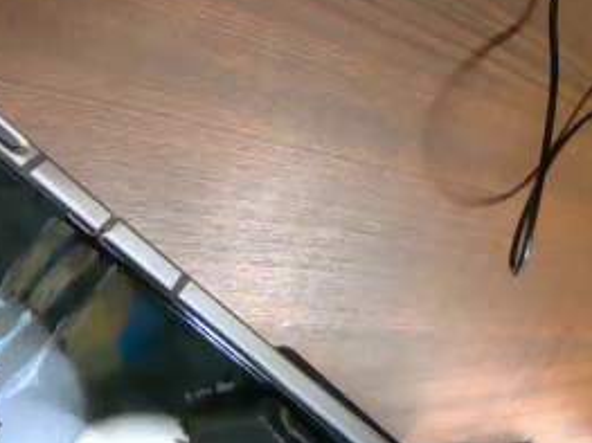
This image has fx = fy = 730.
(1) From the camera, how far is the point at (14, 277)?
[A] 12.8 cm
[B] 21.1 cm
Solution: [A]
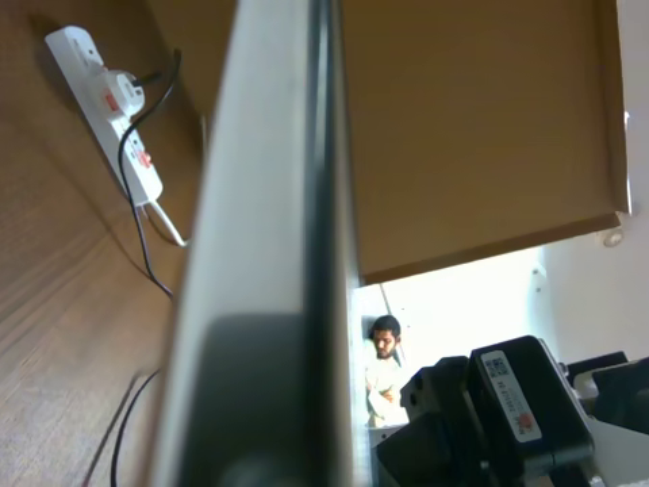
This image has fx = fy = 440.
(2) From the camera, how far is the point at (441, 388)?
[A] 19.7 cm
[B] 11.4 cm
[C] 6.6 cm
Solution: [A]
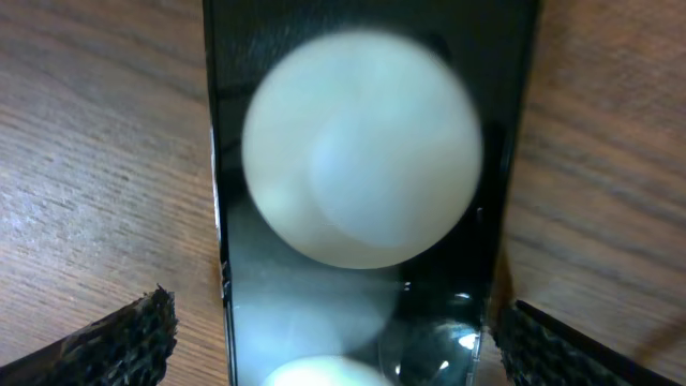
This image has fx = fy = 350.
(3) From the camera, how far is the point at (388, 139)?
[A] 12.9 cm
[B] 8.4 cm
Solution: [B]
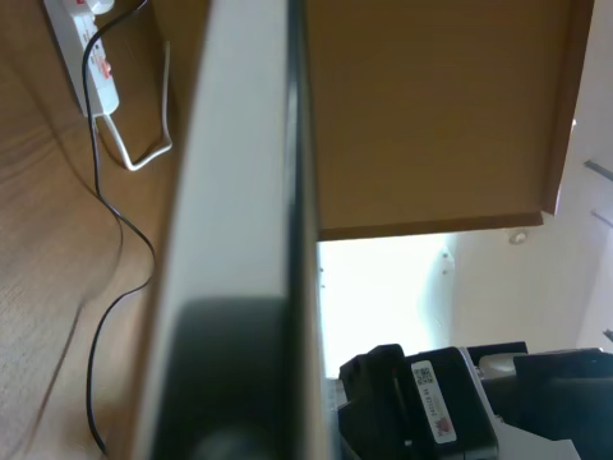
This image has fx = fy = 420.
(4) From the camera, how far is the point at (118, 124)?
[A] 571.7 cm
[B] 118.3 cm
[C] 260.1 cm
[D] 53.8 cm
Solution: [D]
